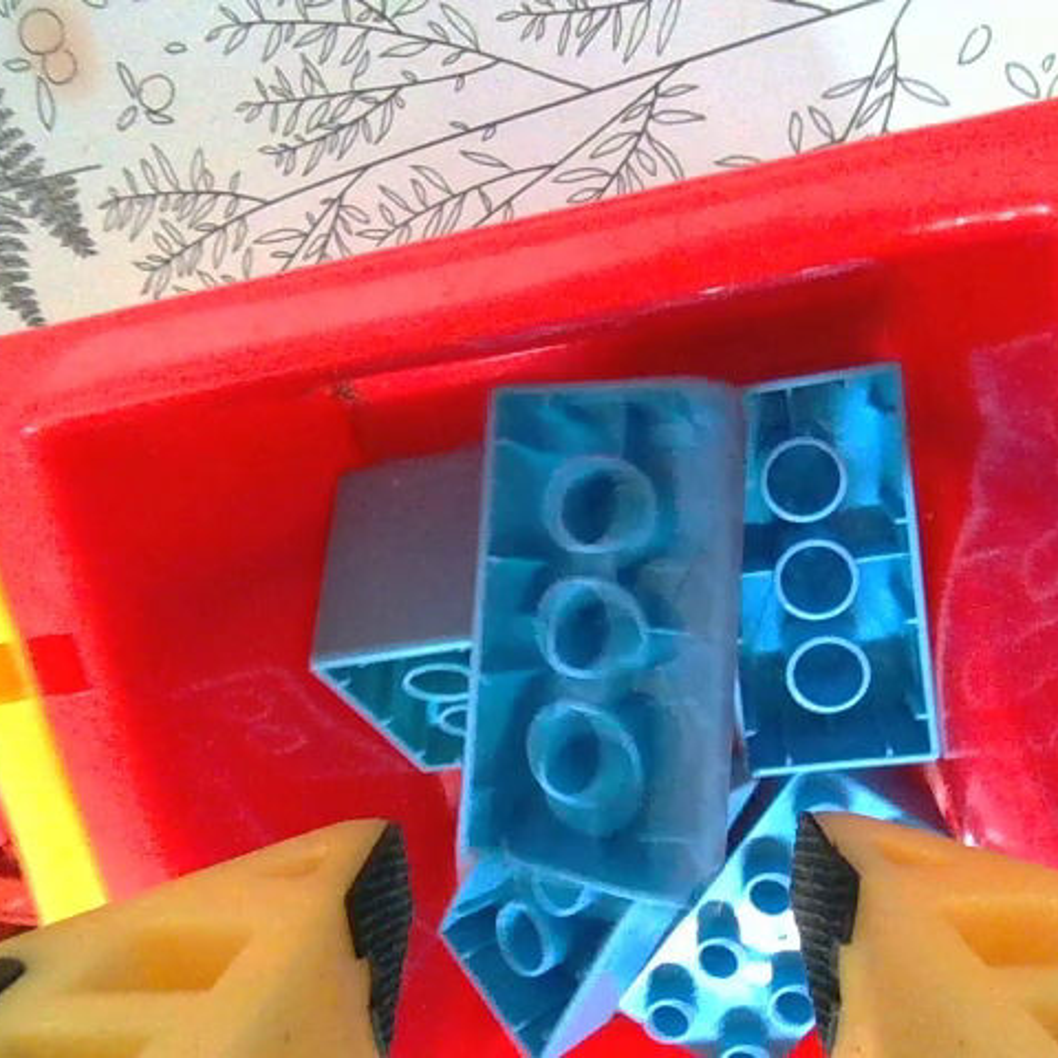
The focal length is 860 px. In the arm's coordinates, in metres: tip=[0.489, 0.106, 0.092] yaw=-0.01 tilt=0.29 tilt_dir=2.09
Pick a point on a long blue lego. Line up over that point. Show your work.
Long blue lego: pixel (596, 638)
Spot straight below the gripper: (618, 787)
Gap right in the image ≈ -0.004 m
Gap up in the image ≈ 0.017 m
Image right, in the arm's axes = (cos(yaw), sin(yaw)) = (cos(-0.01), sin(-0.01)) = (1.000, -0.010)
Image up, in the arm's axes = (-sin(yaw), cos(yaw)) = (0.010, 1.000)
Move = gap right · image right + gap up · image up = -0.004 · (1.000, -0.010) + 0.017 · (0.010, 1.000) = (-0.004, 0.017) m
New position = tip + move = (0.489, 0.106) + (-0.004, 0.017) = (0.485, 0.123) m
Length of the move = √((-0.004)² + 0.017²) = 0.017 m
Lined up already (within 0.02 m)? 0.017 < 0.02, so yes
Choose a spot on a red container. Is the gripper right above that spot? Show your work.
Red container: pixel (166, 552)
Spot straight below the gripper: (618, 787)
Gap right in the image ≈ -0.055 m
Gap up in the image ≈ 0.030 m
Image right, in the arm's axes = (cos(yaw), sin(yaw)) = (cos(-0.01), sin(-0.01)) = (1.000, -0.010)
Image up, in the arm's axes = (-sin(yaw), cos(yaw)) = (0.010, 1.000)
Move = gap right · image right + gap up · image up = -0.055 · (1.000, -0.010) + 0.030 · (0.010, 1.000) = (-0.055, 0.031) m
New position = tip + move = (0.489, 0.106) + (-0.055, 0.031) = (0.434, 0.137) m
Length of the move = √((-0.055)² + 0.031²) = 0.063 m
Lined up (within 0.02 m)? 0.063 ≥ 0.02, so no
